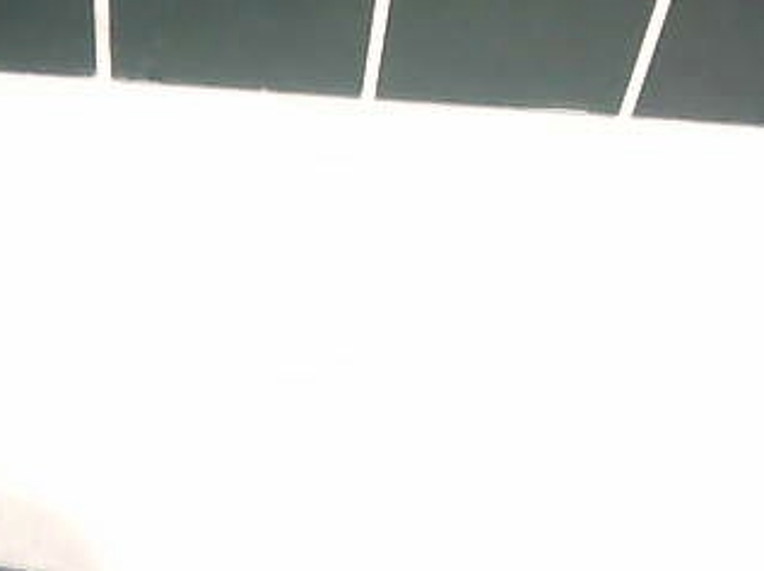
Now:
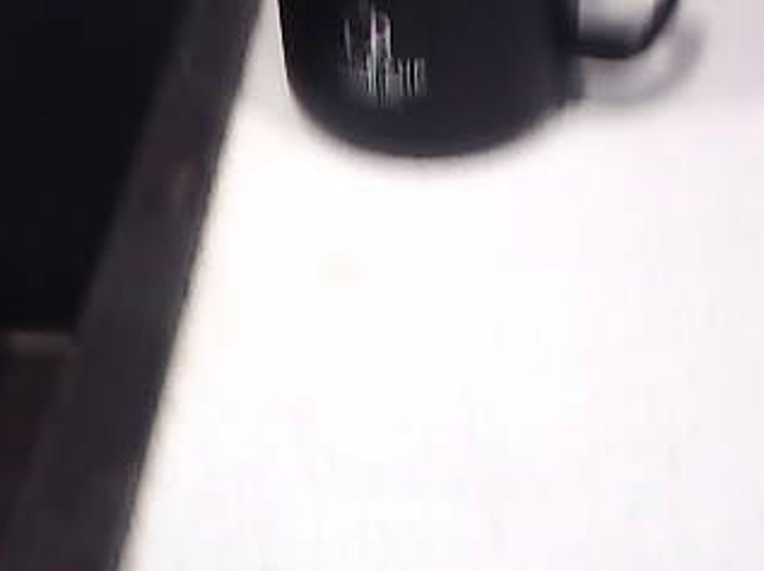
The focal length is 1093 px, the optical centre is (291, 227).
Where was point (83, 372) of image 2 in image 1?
out of view
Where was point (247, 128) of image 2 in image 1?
out of view
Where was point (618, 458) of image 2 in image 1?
out of view
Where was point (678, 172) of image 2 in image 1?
out of view
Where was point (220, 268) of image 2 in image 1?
out of view
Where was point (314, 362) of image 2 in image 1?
out of view
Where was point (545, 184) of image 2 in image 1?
out of view
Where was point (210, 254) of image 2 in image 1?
out of view
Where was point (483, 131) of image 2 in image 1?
out of view
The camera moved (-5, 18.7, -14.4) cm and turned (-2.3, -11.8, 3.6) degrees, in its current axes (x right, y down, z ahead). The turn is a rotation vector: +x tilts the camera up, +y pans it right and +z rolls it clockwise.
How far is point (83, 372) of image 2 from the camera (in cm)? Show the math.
Same point in image 1: out of view, so can't triangulate
Depth by eye ~ 25.2 cm
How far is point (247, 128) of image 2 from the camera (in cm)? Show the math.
Same point in image 1: out of view, so can't triangulate
Depth by eye ~ 32.6 cm
